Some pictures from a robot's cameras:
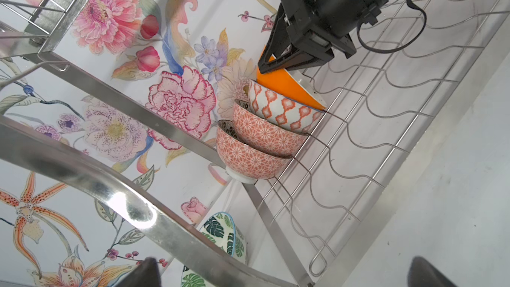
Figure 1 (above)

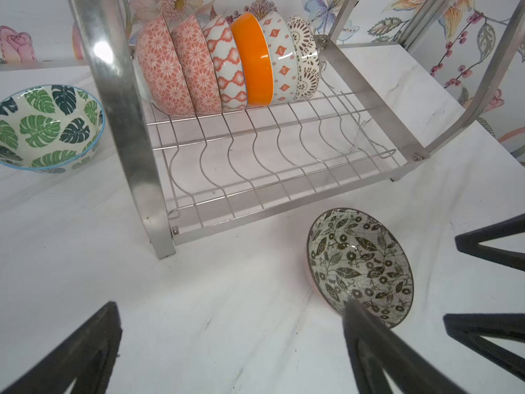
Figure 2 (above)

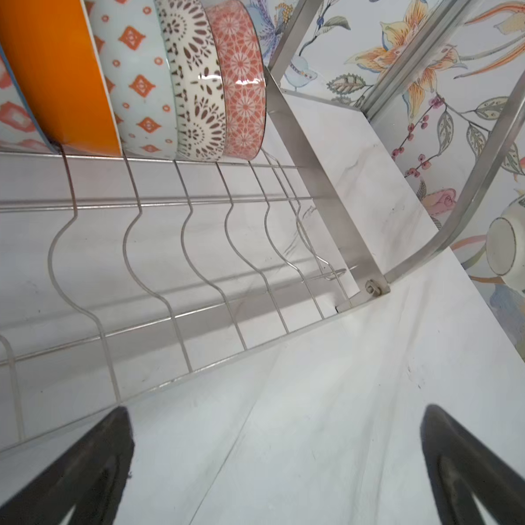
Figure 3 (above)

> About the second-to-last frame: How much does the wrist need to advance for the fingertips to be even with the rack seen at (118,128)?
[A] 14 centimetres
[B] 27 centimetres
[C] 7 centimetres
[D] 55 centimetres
[C] 7 centimetres
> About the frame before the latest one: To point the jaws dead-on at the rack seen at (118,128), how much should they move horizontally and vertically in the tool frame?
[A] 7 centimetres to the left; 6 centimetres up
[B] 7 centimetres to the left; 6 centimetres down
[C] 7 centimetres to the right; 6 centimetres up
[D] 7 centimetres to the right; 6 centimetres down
[A] 7 centimetres to the left; 6 centimetres up
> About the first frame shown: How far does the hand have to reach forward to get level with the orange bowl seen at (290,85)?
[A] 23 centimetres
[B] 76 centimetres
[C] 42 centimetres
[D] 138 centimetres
[A] 23 centimetres
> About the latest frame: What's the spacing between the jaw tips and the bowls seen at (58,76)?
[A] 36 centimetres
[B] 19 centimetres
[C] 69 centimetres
[B] 19 centimetres
